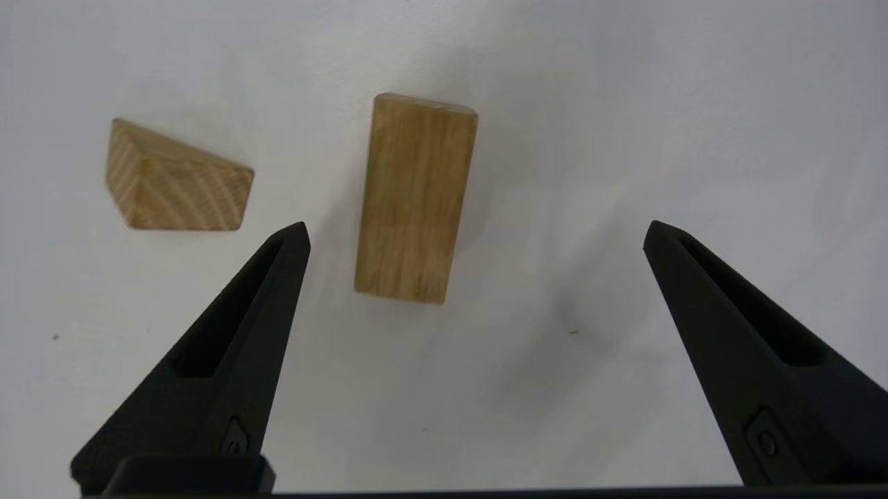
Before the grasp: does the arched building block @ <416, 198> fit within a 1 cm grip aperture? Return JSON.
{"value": false}
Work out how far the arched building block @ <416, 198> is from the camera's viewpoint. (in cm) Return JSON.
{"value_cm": 13.0}
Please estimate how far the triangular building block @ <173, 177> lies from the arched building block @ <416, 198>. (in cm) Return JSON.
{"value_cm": 7.7}
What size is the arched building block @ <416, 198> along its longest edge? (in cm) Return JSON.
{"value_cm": 6.0}
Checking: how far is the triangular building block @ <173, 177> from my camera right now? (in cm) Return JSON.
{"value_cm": 13.8}
